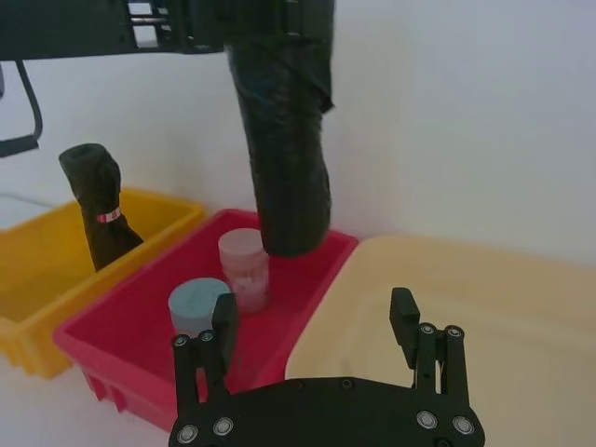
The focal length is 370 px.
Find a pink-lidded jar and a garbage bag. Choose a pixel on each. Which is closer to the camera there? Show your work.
Pink-lidded jar: at (245, 260), depth: about 35.4 cm
Garbage bag: at (282, 78), depth: about 16.7 cm
Depths: 16.7 < 35.4
Answer: garbage bag
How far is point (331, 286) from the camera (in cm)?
31.8
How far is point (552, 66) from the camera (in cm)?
28.7
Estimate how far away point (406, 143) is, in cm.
35.6
